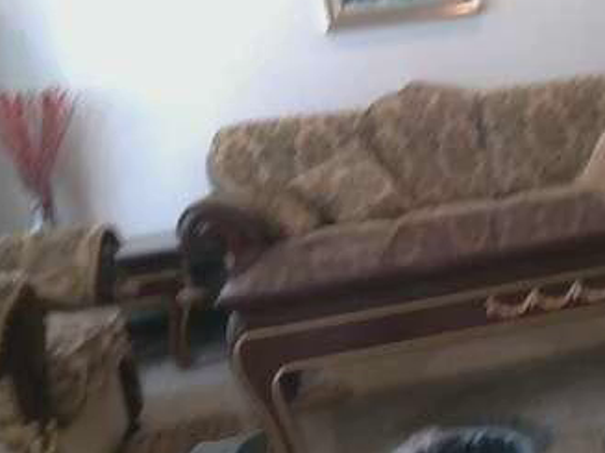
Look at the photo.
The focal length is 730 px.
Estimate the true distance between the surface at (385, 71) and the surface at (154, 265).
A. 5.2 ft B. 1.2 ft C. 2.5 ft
A. 5.2 ft

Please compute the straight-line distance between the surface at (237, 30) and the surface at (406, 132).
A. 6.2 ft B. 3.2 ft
B. 3.2 ft

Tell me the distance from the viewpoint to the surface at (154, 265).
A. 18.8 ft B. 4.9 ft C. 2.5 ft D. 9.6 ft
D. 9.6 ft

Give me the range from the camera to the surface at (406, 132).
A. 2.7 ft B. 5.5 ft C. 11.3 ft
C. 11.3 ft

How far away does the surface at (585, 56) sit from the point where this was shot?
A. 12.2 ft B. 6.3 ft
A. 12.2 ft

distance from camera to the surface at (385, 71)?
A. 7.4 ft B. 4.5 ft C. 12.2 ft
C. 12.2 ft

